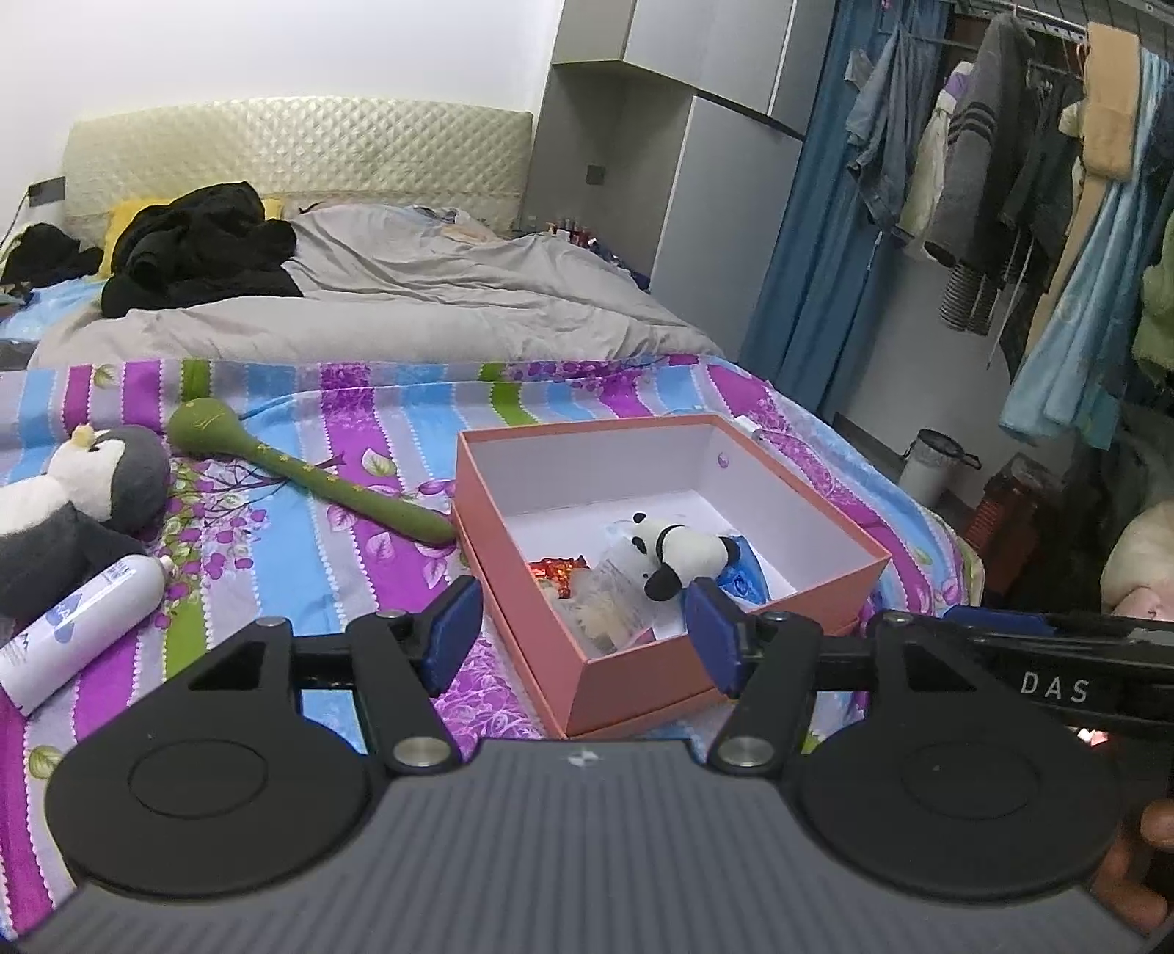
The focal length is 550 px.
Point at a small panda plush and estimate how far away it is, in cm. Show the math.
Pixel: (687, 555)
Edge pixels: (667, 600), (688, 527)
Span in pixels = sqrt((688 - 667)^2 + (600 - 527)^2) = 76 px
Real span: about 6.9 cm
Distance from the camera = focal length * real span / span in pixels = 550 * 6.9 / 76 = 49.9 cm
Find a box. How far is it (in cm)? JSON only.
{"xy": [540, 492], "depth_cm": 62.7}
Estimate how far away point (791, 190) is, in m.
2.22
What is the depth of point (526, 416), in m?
0.82
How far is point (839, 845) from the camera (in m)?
0.04
